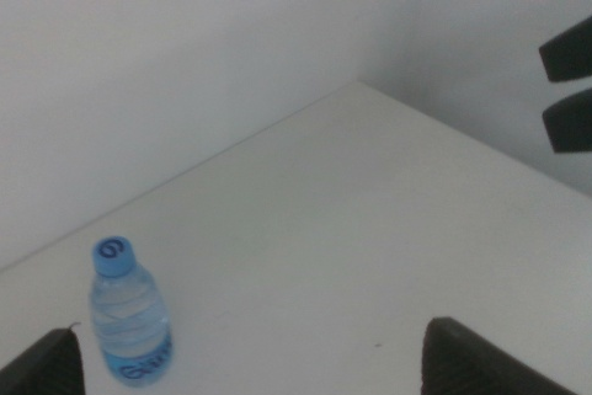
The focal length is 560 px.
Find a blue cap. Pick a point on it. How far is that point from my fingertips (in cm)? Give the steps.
Where the fingertips would meet: pixel (252, 367), depth ≈ 11.9 cm
Blue cap: pixel (112, 252), depth ≈ 43.6 cm
Ahead = object depth - fingertip depth = 43.6 - 11.9 = 31.7 cm
Right of the fingertips ≈ -9.9 cm
Down from the fingertips ≈ -0.7 cm
Straight-line distance = √(ahead² + right² + down²) = √(31.7² + (-9.9)² + (-0.7)²) = 33.2 cm
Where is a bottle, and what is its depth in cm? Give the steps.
Pixel: (126, 300)
Edge pixels: (92, 323), (162, 298)
Apparent span = √((162 - 92)² + (323 - 298)²) = 74 px
Real span ≈ 6.2 cm
Depth = focal length × real span / apparent span = 560 × 6.2 / 74 = 46.9 cm
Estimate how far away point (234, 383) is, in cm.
54.2
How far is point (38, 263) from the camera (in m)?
0.674
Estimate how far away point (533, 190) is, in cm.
70.5
